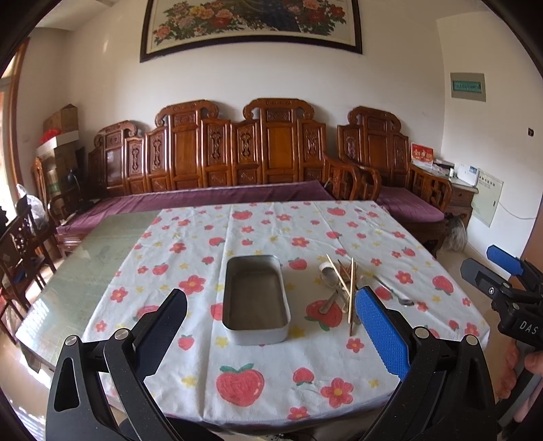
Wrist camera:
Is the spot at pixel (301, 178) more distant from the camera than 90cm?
yes
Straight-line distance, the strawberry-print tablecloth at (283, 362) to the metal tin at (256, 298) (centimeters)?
16.3cm
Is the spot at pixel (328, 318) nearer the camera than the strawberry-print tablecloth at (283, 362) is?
no
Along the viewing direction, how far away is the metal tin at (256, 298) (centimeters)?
44.7cm
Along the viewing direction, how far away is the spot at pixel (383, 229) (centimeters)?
71.0cm
